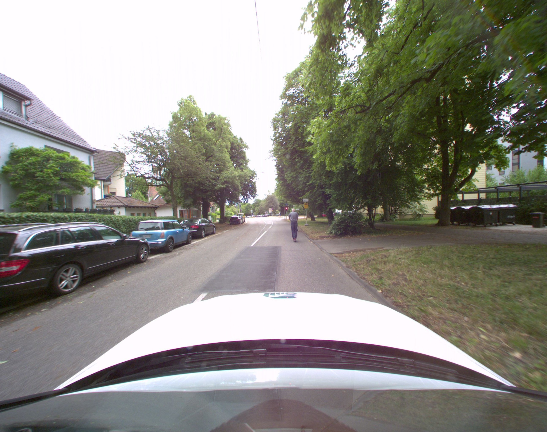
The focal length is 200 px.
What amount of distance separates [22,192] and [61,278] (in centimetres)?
1362

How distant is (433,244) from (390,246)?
5.35ft

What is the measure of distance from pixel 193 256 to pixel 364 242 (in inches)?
307

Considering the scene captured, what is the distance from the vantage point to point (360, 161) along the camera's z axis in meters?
8.04

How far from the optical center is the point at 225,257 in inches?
292

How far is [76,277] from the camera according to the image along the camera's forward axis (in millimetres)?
4462

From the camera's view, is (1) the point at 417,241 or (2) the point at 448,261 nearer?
(2) the point at 448,261

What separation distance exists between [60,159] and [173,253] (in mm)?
11148

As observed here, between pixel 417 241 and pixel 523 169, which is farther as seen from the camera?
pixel 523 169

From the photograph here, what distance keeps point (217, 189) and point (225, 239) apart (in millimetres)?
10052

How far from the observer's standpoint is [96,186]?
1399 centimetres

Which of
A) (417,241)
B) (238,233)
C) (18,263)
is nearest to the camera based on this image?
(18,263)

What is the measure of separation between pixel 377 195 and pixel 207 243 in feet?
33.9

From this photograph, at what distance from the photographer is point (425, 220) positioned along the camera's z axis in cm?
2073

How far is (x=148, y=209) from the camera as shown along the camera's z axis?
25.8 metres

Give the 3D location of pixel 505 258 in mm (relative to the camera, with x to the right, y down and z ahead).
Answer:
(6056, 1144, 5431)

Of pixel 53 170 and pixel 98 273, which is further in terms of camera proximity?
pixel 53 170

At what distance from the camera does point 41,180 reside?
11728mm

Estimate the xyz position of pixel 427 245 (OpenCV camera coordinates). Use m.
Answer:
(5.80, 1.18, 7.91)

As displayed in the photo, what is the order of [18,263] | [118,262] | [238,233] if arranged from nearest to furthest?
[18,263]
[118,262]
[238,233]

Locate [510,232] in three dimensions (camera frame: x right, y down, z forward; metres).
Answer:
(11.69, 0.90, 10.25)

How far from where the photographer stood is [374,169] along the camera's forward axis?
37.9ft

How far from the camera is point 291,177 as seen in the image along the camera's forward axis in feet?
59.8
